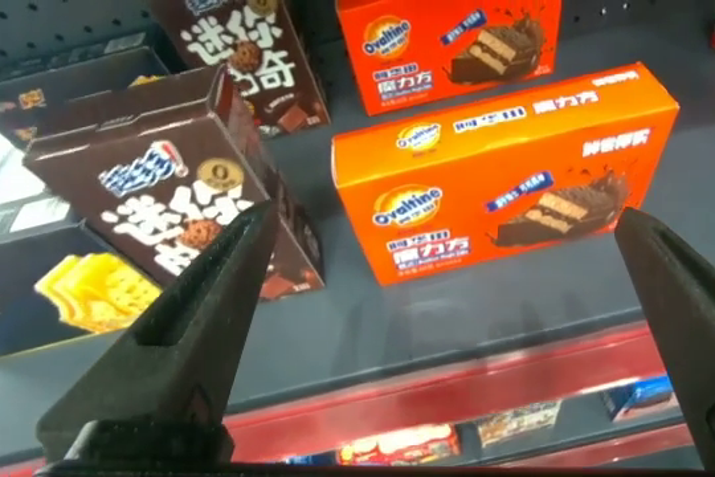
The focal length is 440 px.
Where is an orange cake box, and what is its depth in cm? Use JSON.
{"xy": [513, 172], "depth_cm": 23.2}
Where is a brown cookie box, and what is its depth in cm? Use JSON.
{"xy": [175, 186], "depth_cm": 20.4}
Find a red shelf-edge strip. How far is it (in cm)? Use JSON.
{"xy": [546, 384], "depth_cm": 26.7}
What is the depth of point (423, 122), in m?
0.231
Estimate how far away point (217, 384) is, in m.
0.089
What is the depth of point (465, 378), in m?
0.259
